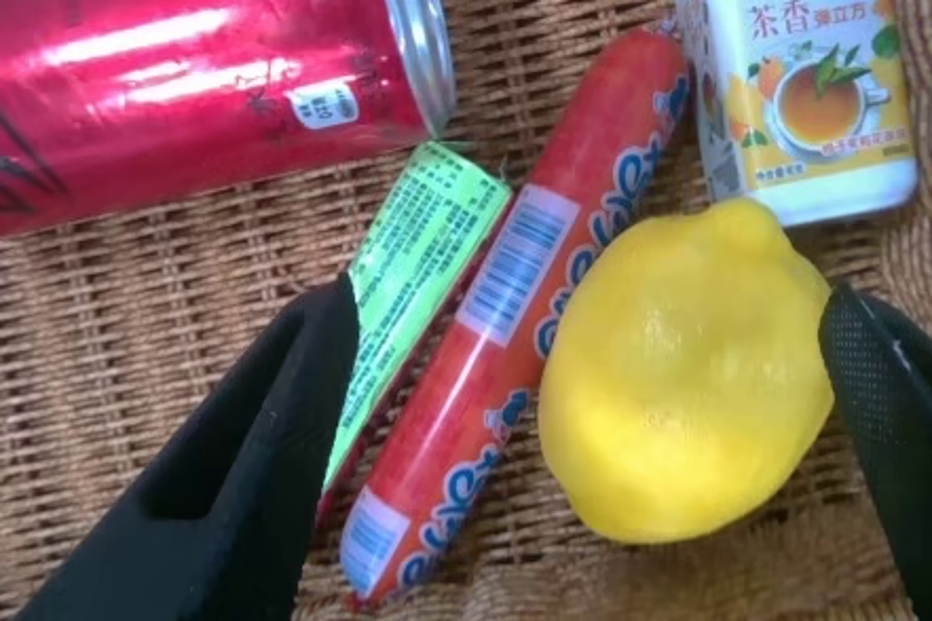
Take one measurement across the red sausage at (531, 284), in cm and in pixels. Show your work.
True size ≈ 17.2 cm
Edge pixels: (355, 600), (672, 32)
Apparent size = √((672 − 355)² + (600 − 32)²) = 650 px
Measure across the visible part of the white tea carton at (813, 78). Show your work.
True size ≈ 4.7 cm
Edge pixels: (699, 95), (901, 66)
Apparent size = √((901 − 699)² + (95 − 66)²) = 204 px
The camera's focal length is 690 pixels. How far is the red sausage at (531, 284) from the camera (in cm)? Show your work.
Distance from the camera = focal length × true size / apparent size = 690 × 17.2 / 650 = 18.3 cm
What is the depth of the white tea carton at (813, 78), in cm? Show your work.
Distance from the camera = focal length × true size / apparent size = 690 × 4.7 / 204 = 15.9 cm
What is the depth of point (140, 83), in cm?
14.9
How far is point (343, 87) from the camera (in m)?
0.153
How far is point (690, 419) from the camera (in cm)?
14.3
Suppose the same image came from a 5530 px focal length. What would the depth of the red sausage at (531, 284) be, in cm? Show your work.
Distance from the camera = focal length × true size / apparent size = 5530 × 17.2 / 650 = 146.3 cm
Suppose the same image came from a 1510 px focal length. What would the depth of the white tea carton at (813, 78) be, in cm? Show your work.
Distance from the camera = focal length × true size / apparent size = 1510 × 4.7 / 204 = 34.8 cm
